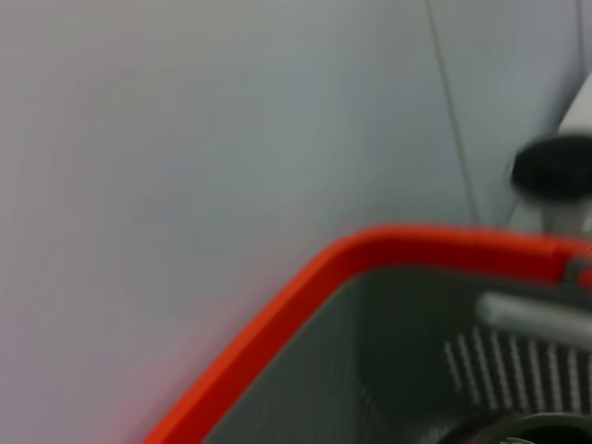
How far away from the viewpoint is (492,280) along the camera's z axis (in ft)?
0.941

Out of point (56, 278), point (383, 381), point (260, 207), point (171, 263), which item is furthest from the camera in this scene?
point (383, 381)

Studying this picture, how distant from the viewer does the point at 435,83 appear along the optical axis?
419mm

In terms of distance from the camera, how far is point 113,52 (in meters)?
0.220

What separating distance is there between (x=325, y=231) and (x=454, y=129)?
0.577 ft

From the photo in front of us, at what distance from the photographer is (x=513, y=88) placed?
53.7 cm

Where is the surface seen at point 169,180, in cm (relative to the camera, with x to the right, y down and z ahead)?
(-5.3, -2.0, 24.9)

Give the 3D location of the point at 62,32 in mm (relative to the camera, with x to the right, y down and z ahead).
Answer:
(-82, -69, 204)

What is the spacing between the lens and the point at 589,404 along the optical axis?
1.018 feet

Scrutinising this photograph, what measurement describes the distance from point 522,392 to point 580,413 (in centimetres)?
3.2

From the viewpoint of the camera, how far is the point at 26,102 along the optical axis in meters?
0.198

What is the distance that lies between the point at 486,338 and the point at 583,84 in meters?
0.530

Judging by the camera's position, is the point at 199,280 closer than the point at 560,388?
Yes

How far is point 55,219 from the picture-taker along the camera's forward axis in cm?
21.3

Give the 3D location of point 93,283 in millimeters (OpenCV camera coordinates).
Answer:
(-79, 23, 229)

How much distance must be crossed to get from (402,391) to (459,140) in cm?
20.8

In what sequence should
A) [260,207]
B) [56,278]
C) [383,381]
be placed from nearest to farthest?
[56,278] → [260,207] → [383,381]

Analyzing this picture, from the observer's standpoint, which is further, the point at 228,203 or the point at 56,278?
the point at 228,203

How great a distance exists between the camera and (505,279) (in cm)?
28.1

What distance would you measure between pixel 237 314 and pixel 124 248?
0.080 metres

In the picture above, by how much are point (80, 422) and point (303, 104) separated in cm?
19.0

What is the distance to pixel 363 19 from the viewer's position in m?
0.341
